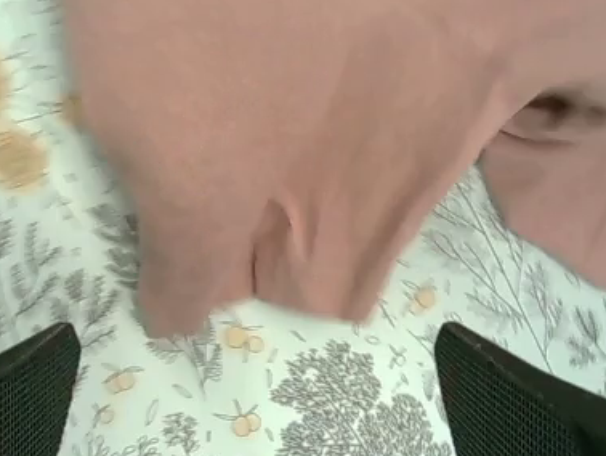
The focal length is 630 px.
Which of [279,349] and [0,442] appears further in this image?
[279,349]

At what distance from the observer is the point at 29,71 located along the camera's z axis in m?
0.29

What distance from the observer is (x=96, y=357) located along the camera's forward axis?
0.997 ft

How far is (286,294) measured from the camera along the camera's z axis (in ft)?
1.03

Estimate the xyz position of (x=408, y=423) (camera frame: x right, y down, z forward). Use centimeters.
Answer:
(5.8, 10.8, 34.9)

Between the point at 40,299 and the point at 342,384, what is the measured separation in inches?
6.36

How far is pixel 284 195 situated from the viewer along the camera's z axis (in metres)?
0.29

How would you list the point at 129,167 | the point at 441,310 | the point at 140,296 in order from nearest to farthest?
the point at 129,167
the point at 140,296
the point at 441,310

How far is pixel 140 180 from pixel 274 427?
153 millimetres

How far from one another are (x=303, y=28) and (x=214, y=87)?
4.8 cm

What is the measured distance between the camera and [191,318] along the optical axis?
11.31 inches

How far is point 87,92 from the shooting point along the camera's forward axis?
259mm

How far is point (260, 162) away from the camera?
11.04 inches

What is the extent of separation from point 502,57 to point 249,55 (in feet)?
0.39

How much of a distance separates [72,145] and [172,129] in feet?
0.22

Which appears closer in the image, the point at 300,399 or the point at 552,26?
the point at 552,26

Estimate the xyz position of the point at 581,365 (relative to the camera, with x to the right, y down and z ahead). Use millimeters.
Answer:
(163, 81, 376)

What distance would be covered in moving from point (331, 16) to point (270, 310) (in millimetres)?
145

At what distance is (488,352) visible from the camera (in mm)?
124

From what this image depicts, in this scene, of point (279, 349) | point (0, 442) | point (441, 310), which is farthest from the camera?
point (441, 310)

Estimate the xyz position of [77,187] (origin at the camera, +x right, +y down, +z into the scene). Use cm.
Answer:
(-10.9, -2.0, 29.9)

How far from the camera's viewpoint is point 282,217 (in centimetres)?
29.9

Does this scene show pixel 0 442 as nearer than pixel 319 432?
Yes
